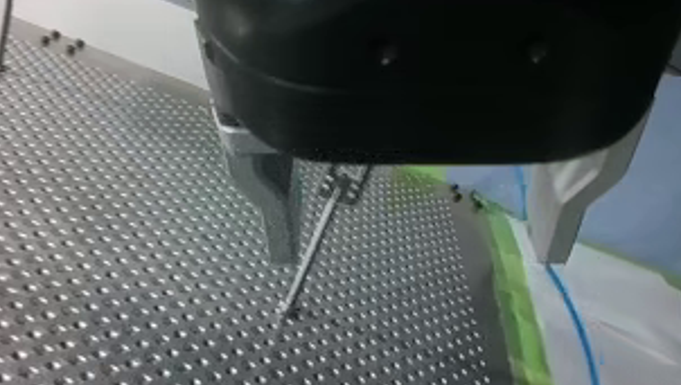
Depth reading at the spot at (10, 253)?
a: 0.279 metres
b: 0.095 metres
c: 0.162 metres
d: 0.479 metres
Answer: d
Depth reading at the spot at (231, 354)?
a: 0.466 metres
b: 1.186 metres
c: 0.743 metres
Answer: a
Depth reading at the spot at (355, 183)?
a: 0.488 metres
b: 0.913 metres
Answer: a
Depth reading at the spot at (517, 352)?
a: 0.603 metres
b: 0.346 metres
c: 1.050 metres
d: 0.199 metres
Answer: a
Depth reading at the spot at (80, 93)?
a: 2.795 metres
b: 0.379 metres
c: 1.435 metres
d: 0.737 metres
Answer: d
